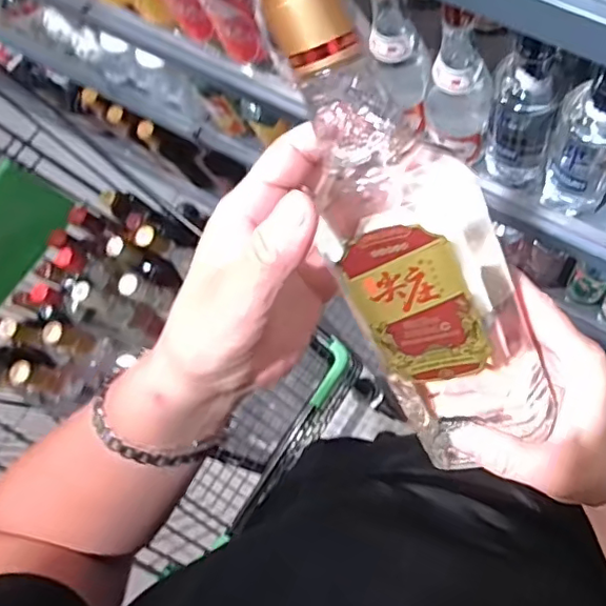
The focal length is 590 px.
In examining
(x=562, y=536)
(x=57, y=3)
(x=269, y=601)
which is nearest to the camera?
(x=269, y=601)

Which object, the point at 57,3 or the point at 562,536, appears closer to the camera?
the point at 562,536

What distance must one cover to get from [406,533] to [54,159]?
0.96 metres

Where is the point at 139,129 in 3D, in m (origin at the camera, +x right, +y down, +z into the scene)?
(-0.334, -0.392, 1.385)

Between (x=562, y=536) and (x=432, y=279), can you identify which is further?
(x=562, y=536)

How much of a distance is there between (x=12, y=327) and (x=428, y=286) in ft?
2.84

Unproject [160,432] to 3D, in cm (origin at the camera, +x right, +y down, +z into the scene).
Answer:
(-6.5, 6.4, 33.1)

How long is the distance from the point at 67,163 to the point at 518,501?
982 millimetres

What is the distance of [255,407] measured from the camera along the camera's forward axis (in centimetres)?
107.0

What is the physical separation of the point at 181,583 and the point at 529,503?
0.26 meters

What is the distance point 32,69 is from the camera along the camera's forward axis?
158.4cm

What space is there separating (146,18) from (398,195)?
0.64 m

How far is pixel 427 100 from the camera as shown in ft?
1.96

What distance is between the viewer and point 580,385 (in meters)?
0.30

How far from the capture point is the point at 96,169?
3.906ft

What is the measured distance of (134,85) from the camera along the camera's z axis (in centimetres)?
119.3

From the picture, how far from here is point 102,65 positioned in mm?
1193

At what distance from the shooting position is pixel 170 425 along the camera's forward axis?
32.6 cm

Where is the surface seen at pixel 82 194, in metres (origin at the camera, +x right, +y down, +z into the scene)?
(-0.379, -0.210, 1.187)

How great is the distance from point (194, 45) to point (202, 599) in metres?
0.68

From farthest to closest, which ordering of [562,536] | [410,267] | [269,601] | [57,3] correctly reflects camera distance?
1. [57,3]
2. [562,536]
3. [269,601]
4. [410,267]

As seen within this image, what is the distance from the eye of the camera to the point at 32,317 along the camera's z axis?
1.16 metres
